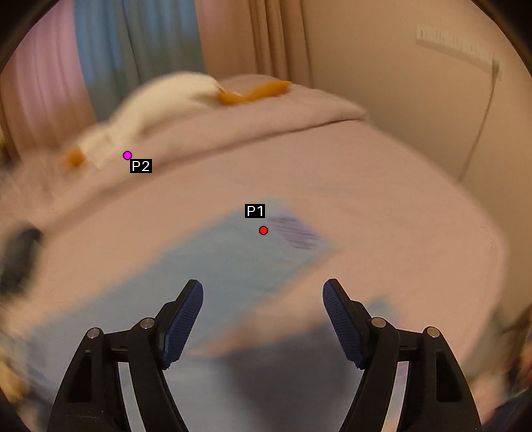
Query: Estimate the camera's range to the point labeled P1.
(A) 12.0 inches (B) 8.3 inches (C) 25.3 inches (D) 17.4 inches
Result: (A)
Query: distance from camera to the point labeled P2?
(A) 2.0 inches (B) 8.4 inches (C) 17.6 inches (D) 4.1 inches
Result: (C)
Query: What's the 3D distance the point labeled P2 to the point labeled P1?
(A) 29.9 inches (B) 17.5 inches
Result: (B)
